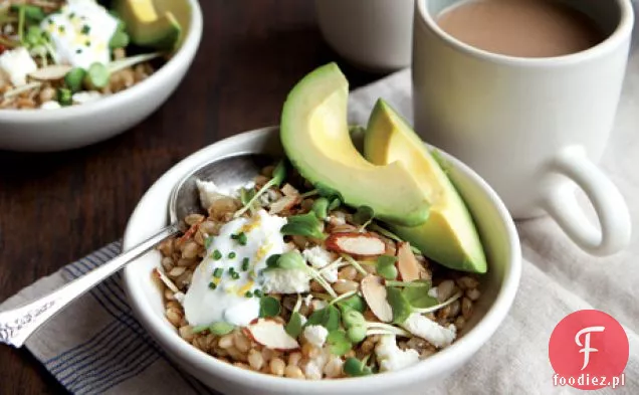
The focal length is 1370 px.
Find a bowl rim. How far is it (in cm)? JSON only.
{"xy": [331, 385], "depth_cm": 45.0}
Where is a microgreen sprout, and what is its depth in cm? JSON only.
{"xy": [414, 301], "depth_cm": 49.2}
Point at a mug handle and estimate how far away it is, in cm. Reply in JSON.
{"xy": [597, 198], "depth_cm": 52.1}
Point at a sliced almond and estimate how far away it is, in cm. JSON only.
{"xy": [356, 243], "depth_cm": 49.7}
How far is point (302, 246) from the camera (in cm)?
49.9
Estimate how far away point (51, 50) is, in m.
0.62
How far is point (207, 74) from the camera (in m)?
0.67
